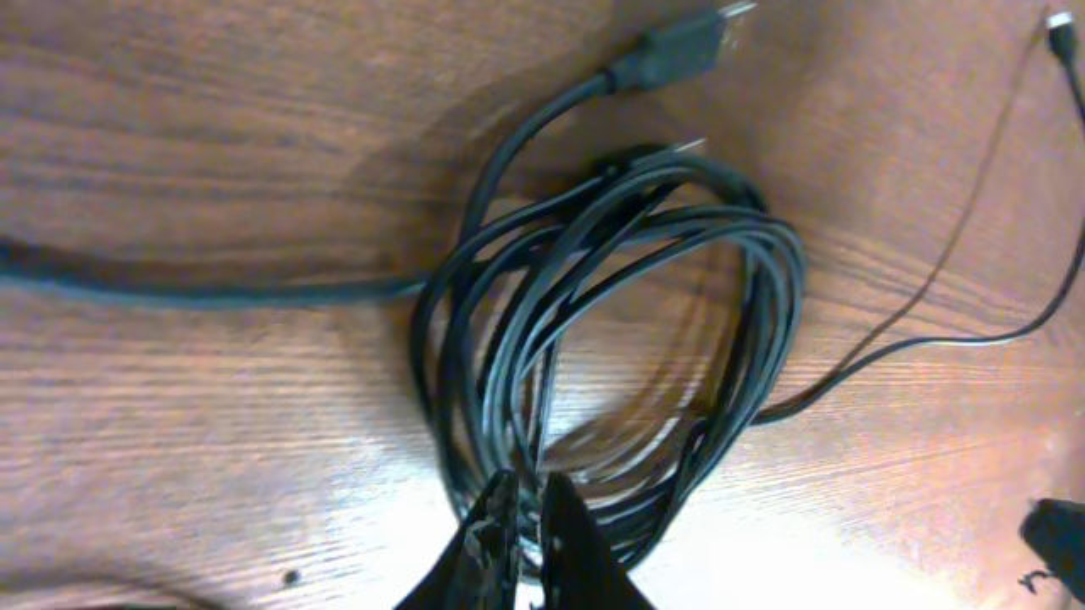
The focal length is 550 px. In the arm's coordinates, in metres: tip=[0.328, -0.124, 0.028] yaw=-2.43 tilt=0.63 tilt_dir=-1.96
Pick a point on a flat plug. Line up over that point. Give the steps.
Flat plug: pixel (680, 48)
Where the gripper would land: (448, 425)
Gap right in the picture ≈ 0.061 m
Gap up in the picture ≈ 0.090 m
Picture right, in the arm's axes = (cos(yaw), sin(yaw)) = (cos(-2.43), sin(-2.43)) = (-0.757, -0.653)
Picture up, in the arm's axes = (-sin(yaw), cos(yaw)) = (0.653, -0.757)
Move = gap right × picture right + gap up × picture up = 0.061 × (-0.757, -0.653) + 0.090 × (0.653, -0.757) = (0.013, -0.108) m
Target = tip + move = (0.328, -0.124) + (0.013, -0.108) = (0.341, -0.232) m
Distance to move = √(0.013² + (-0.108)²) = 0.109 m
Lined up to begin with (within 0.02 m)? 0.109 ≥ 0.02, so no
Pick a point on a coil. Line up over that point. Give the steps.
Coil: pixel (467, 354)
Where the gripper would land: (448, 425)
Gap right in the picture ≈ 0.004 m
Gap up in the picture ≈ 0.017 m
Picture right, in the arm's axes = (cos(yaw), sin(yaw)) = (cos(-2.43), sin(-2.43)) = (-0.757, -0.653)
Picture up, in the arm's axes = (-sin(yaw), cos(yaw)) = (0.653, -0.757)
Move = gap right × picture right + gap up × picture up = 0.004 × (-0.757, -0.653) + 0.017 × (0.653, -0.757) = (0.008, -0.015) m
Target = tip + move = (0.328, -0.124) + (0.008, -0.015) = (0.336, -0.139) m
Distance to move = √(0.008² + (-0.015)²) = 0.017 m
Lined up to begin with (within 0.02 m)? 0.017 < 0.02, so yes
